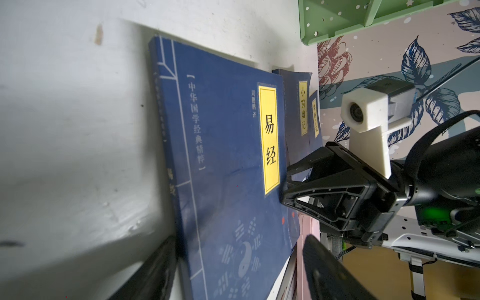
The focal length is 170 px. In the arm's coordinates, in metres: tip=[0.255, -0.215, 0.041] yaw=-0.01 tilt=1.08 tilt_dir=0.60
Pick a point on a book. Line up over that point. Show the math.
Book: at (220, 99)
Spot straight below the gripper: (207, 234)
Offset right in the image ≈ 0.004 m
Offset up in the image ≈ 0.081 m
Image right, in the arm's axes = (cos(yaw), sin(yaw)) = (cos(-0.01), sin(-0.01)) = (1.000, -0.010)
Image up, in the arm's axes = (-sin(yaw), cos(yaw)) = (0.010, 1.000)
Move = offset right × image right + offset up × image up = 0.004 × (1.000, -0.010) + 0.081 × (0.010, 1.000) = (0.005, 0.081) m
Target = tip + move = (0.255, -0.215) + (0.005, 0.081) = (0.260, -0.134) m
Distance to move = √(0.005² + 0.081²) = 0.081 m
Lined up before the move (within 0.02 m)? 0.081 ≥ 0.02, so no
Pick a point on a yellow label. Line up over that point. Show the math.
Yellow label: at (267, 93)
Spot straight below the gripper: (207, 234)
Offset right in the image ≈ 0.064 m
Offset up in the image ≈ 0.102 m
Image right, in the arm's axes = (cos(yaw), sin(yaw)) = (cos(-0.01), sin(-0.01)) = (1.000, -0.010)
Image up, in the arm's axes = (-sin(yaw), cos(yaw)) = (0.010, 1.000)
Move = offset right × image right + offset up × image up = 0.064 × (1.000, -0.010) + 0.102 × (0.010, 1.000) = (0.065, 0.101) m
Target = tip + move = (0.255, -0.215) + (0.065, 0.101) = (0.320, -0.114) m
Distance to move = √(0.065² + 0.101²) = 0.120 m
Lined up before the move (within 0.02 m)? 0.120 ≥ 0.02, so no
